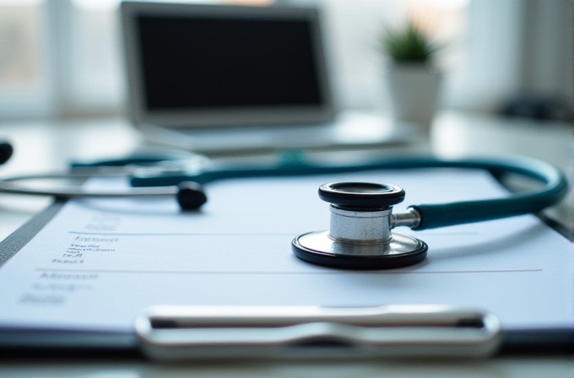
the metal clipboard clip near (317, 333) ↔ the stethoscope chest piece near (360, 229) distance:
7.6 cm
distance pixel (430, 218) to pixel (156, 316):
12.8 cm
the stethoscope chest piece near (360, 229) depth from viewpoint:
36.5 cm
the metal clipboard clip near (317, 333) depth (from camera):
29.7 cm
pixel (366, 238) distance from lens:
36.7 cm
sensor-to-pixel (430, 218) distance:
38.2 cm
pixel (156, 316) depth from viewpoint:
30.4 cm
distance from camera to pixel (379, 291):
33.4 cm
